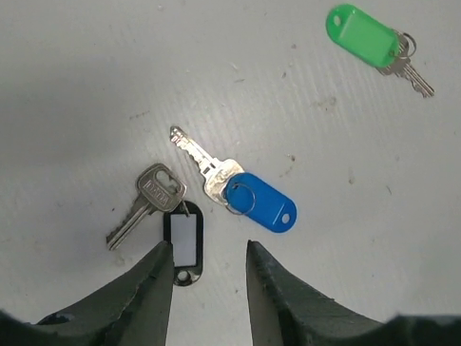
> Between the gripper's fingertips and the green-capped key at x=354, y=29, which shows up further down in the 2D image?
The gripper's fingertips
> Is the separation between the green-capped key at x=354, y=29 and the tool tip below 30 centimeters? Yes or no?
Yes
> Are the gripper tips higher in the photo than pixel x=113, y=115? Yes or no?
No
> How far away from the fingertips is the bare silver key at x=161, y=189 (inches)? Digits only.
2.5
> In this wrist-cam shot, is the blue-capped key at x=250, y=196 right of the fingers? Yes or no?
Yes
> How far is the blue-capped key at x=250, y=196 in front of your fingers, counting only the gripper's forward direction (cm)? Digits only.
5.5
